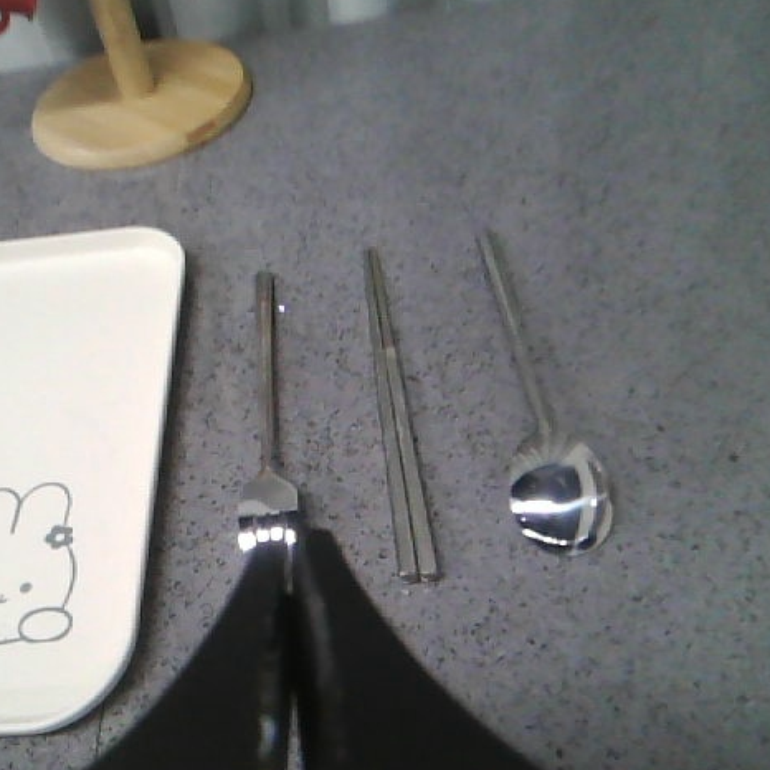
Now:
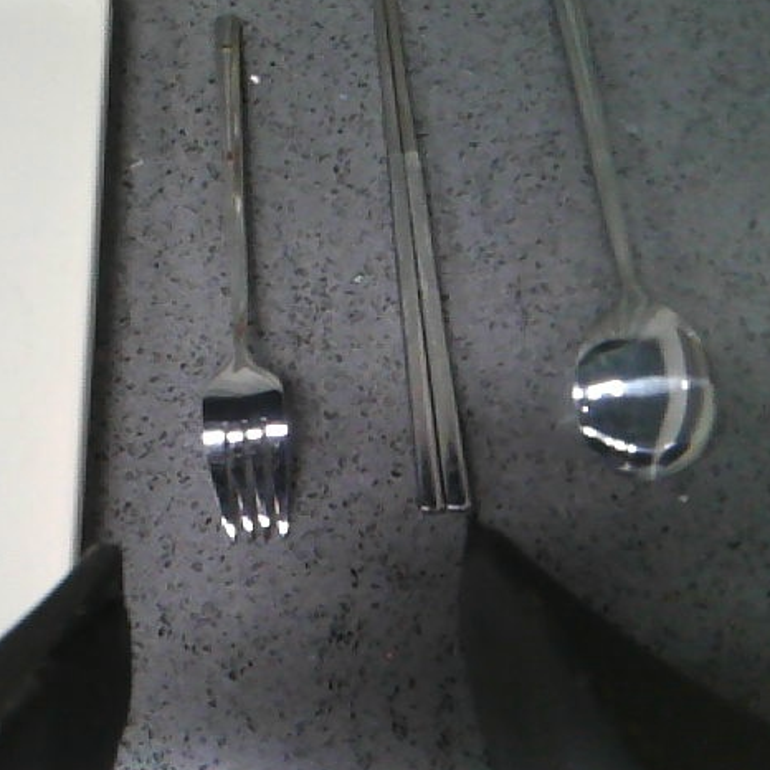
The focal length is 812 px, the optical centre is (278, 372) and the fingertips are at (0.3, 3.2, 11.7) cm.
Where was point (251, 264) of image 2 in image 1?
[276, 419]
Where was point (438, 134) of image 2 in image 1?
[409, 339]
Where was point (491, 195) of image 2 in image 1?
[447, 375]
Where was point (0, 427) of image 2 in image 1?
[84, 530]
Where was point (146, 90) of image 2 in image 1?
[205, 315]
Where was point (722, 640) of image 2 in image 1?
[634, 666]
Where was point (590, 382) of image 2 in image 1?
[521, 490]
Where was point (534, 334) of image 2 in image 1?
[481, 461]
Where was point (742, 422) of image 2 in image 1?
[636, 515]
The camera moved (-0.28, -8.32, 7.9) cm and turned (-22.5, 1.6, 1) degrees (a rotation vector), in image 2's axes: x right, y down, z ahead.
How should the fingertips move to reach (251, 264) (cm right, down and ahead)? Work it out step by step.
In image 1: (276, 419)
Lens distortion: small
Without the rotation = (276, 419) rotated by (22.5, -1.6, -1) degrees = (250, 90)
Disparity in y = 90 − 264 = -174 px
Pixels from centre = 90 − 372 = -282 px
Depth = (focal length × move down − pixels from centre × move ahead) ÷ disparity = (812 × (-8.32) − (-282) × 7.9) ÷ (-174) = (-6755.84 − (-2227.8)) ÷ (-174) = -4528.04 ÷ (-174) = 26.0 cm
Right of the camera = (x − centre x) × depth ÷ focal length = (251 − 278) × 26.0 ÷ 812 = -0.9 cm
Down from the camera = (y − centre y) × depth ÷ focal length = (264 − 372) × 26.0 ÷ 812 = -3.5 cm
From the fingertips = (right, down, depth) − fingertips = (-0.9, -3.5, 26.0) − (0.3, 3.2, 11.7) = (-1.2, -6.7, 14.3) cm
Between the fingers? no
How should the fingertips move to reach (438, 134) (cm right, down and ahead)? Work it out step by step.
In image 1: (409, 339)
Lens distortion: small
Without the rotation = (409, 339) rotated by (22.5, -1.6, -1) degrees = (394, -5)
Disparity in y = -5 − 134 = -139 px
Pixels from centre = -5 − 372 = -377 px
Depth = (focal length × move down − pixels from centre × move ahead) ÷ disparity = (812 × (-8.32) − (-377) × 7.9) ÷ (-139) = (-6755.84 − (-2978.3)) ÷ (-139) = -3777.54 ÷ (-139) = 27.2 cm
Right of the camera = (x − centre x) × depth ÷ focal length = (438 − 278) × 27.2 ÷ 812 = 5.4 cm
Down from the camera = (y − centre y) × depth ÷ focal length = (134 − 372) × 27.2 ÷ 812 = -8.0 cm
From the fingertips = (right, down, depth) − fingertips = (5.4, -8.0, 27.2) − (0.3, 3.2, 11.7) = (5.1, -11.2, 15.5) cm
Between the fingers? no
